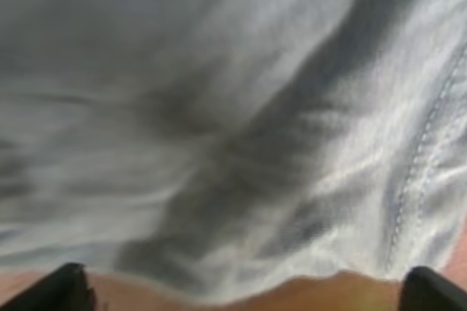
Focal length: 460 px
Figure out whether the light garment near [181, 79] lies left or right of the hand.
Left.
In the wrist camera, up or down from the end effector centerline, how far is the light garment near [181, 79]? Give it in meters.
Up 0.038 m.
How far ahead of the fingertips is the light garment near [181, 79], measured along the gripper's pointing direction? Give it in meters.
0.023 m.
